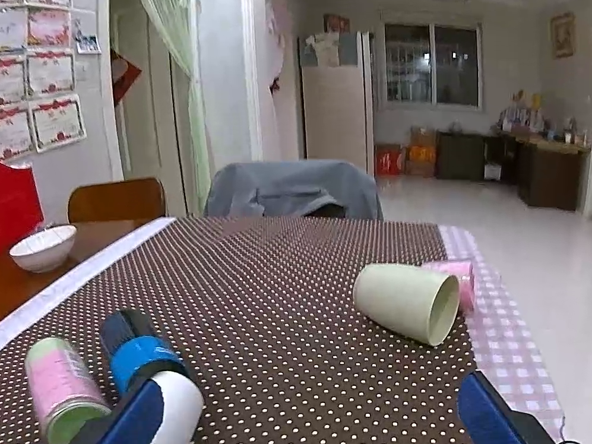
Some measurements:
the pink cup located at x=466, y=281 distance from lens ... 39.0 centimeters.
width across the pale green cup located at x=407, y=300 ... 7.3 centimeters.
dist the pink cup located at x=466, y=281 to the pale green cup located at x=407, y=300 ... 8.7 centimeters.
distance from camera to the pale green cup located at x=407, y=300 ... 35.8 centimeters.
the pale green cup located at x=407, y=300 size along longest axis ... 12.0 centimeters.
